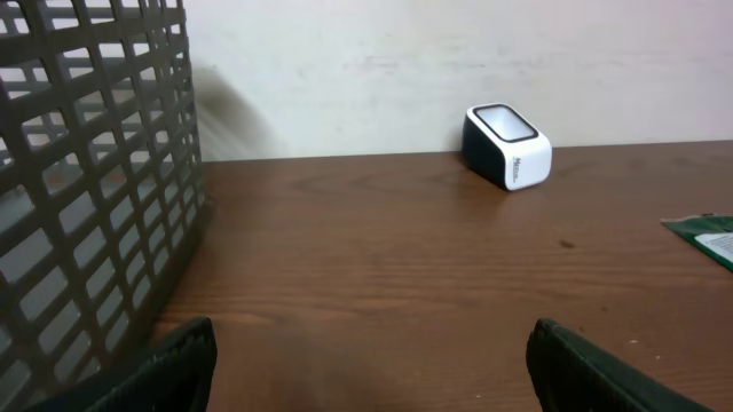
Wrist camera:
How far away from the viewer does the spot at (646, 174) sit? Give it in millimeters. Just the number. 564
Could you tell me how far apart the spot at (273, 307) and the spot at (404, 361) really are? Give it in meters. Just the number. 0.125
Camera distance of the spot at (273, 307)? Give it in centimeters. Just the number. 33.0
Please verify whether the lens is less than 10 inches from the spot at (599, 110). no
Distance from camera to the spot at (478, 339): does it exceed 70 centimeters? no
